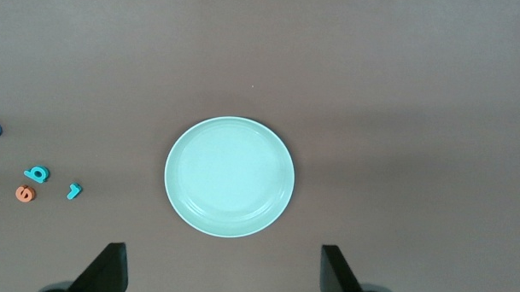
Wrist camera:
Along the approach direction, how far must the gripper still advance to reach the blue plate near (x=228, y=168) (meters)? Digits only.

0.356

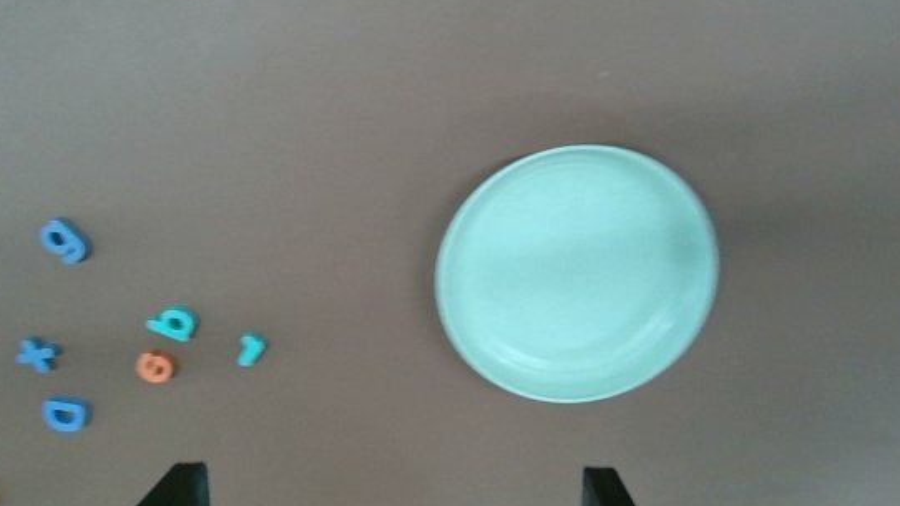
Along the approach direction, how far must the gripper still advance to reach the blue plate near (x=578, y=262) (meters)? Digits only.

0.314

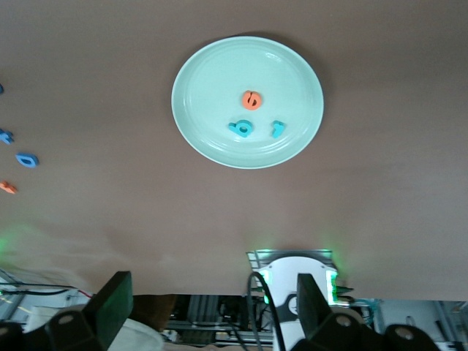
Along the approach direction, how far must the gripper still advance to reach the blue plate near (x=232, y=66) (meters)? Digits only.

0.208

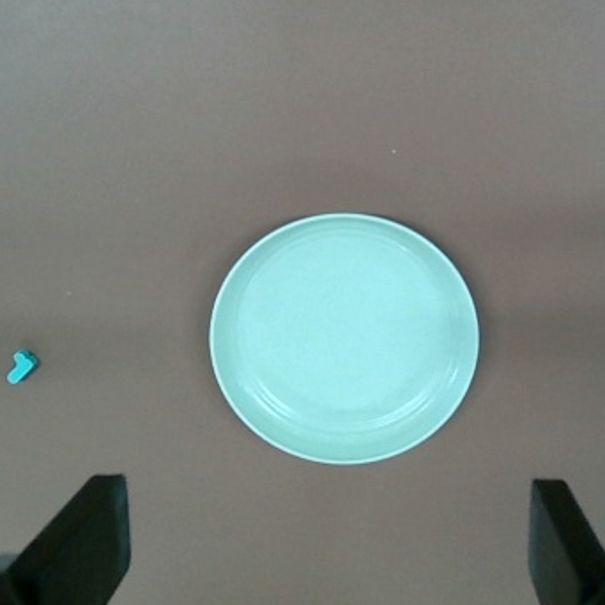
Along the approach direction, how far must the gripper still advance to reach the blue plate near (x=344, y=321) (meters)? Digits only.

0.357

